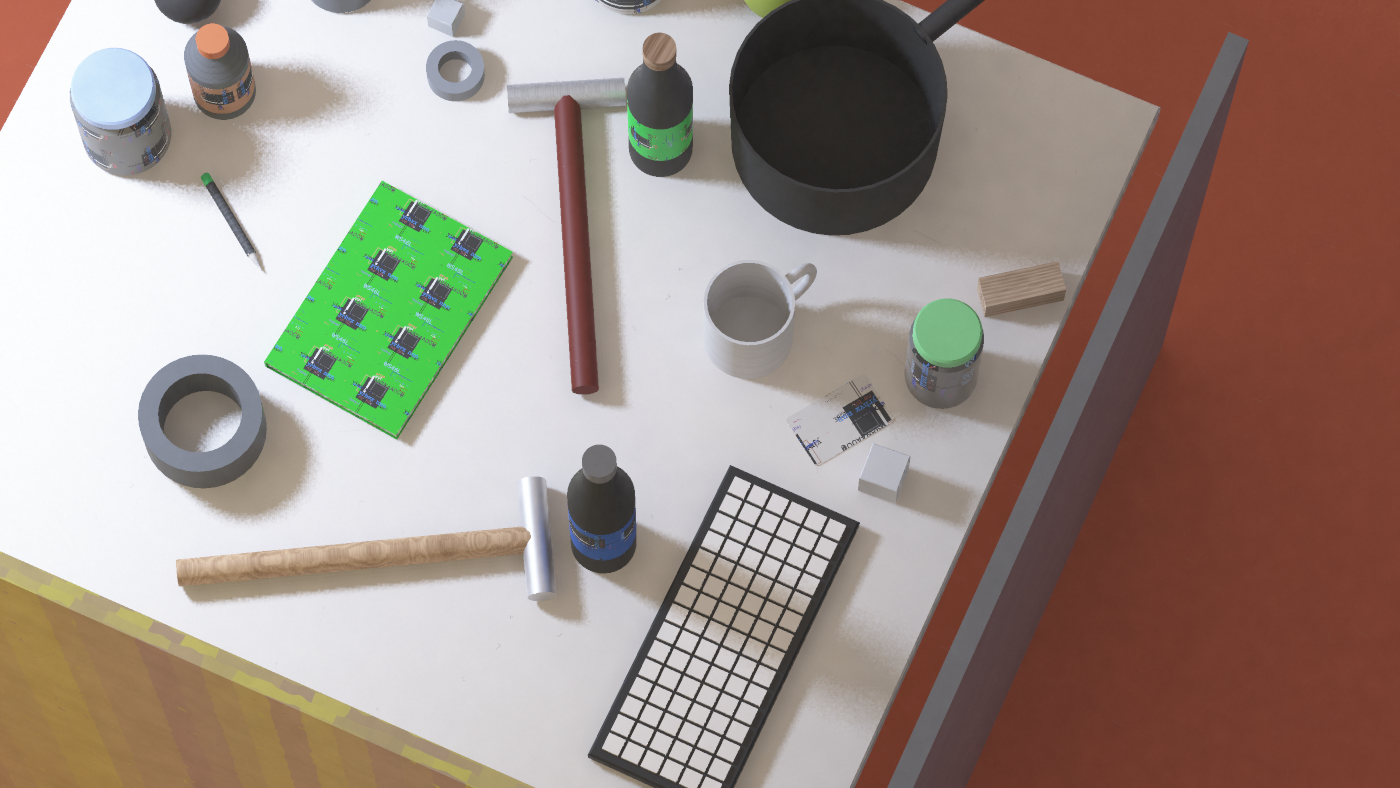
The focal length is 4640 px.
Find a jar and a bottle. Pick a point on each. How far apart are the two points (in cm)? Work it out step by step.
Jar: at (944, 353), depth ≈ 414.4 cm
Bottle: at (602, 512), depth ≈ 405.8 cm
Difference in the image plane ≈ 33.4 cm
Depth difference = 414.4 - 405.8 = 8.6 cm
Total distance = sqrt(difference in the image plane^2 + depth difference^2) = sqrt(33.4^2 + 8.6^2) = 34.5 cm
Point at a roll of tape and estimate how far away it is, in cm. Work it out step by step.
Pixel: (449, 54)
Edges: (451, 40), (459, 100)
Size in the image = sqrt((459 - 451)^2 + (100 - 40)^2) = 61 px
True size ≈ 5.9 cm
Depth = focal length * true size / size in the image = 4640 * 5.9 / 61 = 448.8 cm
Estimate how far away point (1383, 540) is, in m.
4.857
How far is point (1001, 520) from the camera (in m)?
4.863
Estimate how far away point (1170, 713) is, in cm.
479.4
